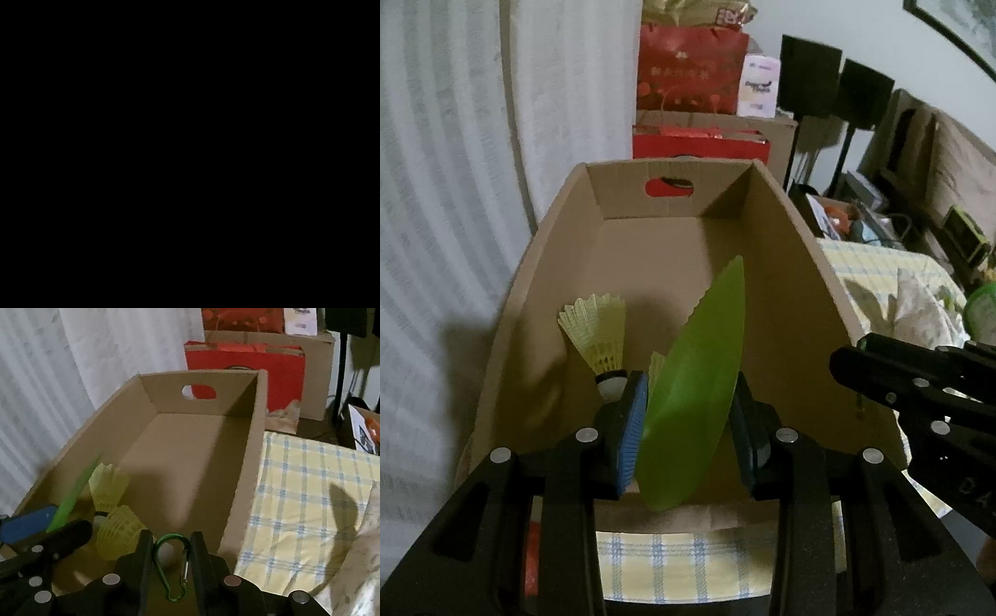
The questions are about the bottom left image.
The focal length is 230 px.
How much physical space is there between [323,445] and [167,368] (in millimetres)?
333

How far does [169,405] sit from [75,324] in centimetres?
23.1

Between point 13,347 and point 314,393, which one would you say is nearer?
point 13,347

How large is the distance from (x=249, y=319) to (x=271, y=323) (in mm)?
60

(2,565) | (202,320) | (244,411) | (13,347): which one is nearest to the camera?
(2,565)

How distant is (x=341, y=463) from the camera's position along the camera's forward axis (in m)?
0.29

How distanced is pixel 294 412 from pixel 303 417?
0.384 feet

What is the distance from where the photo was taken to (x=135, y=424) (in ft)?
1.29

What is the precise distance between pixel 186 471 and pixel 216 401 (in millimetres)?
141

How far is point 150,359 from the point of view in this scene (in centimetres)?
41.5

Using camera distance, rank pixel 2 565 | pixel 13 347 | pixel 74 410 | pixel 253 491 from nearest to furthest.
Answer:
pixel 2 565
pixel 253 491
pixel 13 347
pixel 74 410

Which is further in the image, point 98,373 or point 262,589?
point 98,373

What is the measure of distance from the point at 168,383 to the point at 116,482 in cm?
20.3

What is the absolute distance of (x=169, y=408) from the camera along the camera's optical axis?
42.4 centimetres

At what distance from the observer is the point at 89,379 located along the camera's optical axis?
0.30 m

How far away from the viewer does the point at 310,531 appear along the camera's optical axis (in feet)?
0.75

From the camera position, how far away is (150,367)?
0.42 meters

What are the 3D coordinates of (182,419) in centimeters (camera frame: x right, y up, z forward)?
(-1.3, 8.0, 41.3)

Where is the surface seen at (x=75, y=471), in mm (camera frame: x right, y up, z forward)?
(-153, -12, 276)

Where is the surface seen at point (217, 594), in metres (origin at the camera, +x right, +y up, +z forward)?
(0.011, -0.048, 0.072)

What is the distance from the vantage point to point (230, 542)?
0.467 ft

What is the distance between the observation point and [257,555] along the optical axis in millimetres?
220

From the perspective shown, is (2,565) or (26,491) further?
(26,491)
